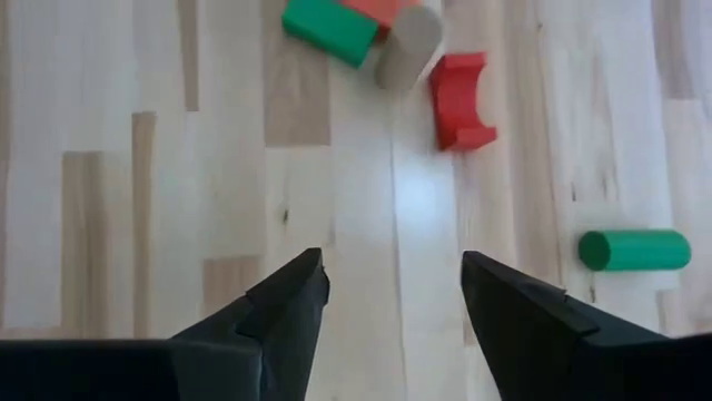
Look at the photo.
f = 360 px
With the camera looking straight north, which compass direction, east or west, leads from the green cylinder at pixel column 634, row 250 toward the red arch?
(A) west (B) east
A
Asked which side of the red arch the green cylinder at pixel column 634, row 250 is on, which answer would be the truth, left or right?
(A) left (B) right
B
